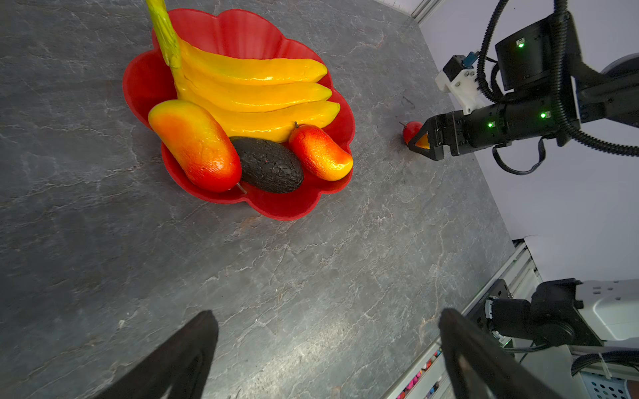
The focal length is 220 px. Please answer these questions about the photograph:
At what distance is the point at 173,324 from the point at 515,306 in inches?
19.97

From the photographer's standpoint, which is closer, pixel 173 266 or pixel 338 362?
pixel 173 266

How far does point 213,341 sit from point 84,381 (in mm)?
169

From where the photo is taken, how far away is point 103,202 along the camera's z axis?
0.665 feet

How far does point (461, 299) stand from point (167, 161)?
503 mm

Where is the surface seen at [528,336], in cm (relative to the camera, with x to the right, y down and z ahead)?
(34.3, 21.9, 37.3)

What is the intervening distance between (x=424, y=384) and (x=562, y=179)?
0.567 m

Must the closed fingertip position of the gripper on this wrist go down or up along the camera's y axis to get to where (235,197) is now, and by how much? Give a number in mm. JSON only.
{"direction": "up", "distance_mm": 50}

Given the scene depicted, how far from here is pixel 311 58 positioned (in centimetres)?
32.3

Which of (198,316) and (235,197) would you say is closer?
(198,316)

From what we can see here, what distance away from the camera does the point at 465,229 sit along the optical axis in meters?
0.499

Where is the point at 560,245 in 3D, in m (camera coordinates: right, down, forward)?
(0.607, 0.117, 0.570)

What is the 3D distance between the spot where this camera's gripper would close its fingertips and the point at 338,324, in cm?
21.5

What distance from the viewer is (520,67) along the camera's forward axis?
258 millimetres

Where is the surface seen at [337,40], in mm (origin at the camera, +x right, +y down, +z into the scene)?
(32, -299, 460)

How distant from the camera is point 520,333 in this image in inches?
14.94

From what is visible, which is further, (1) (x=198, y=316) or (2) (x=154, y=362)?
(1) (x=198, y=316)

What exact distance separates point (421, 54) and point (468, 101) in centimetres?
41.8

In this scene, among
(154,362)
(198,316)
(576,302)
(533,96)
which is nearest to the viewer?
(154,362)

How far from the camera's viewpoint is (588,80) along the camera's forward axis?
9.01 inches

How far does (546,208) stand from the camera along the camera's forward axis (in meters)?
0.573

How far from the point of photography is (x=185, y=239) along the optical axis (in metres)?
0.226

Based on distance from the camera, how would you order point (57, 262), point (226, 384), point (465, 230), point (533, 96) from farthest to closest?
point (465, 230) → point (533, 96) → point (226, 384) → point (57, 262)

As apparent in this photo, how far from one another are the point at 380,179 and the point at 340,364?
26.8 centimetres

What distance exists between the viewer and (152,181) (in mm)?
226

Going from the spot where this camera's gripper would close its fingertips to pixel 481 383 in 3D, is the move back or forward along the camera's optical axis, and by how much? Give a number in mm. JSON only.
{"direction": "back", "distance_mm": 20}

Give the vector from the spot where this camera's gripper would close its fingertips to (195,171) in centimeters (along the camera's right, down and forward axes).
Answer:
(-10.5, -7.0, 9.4)
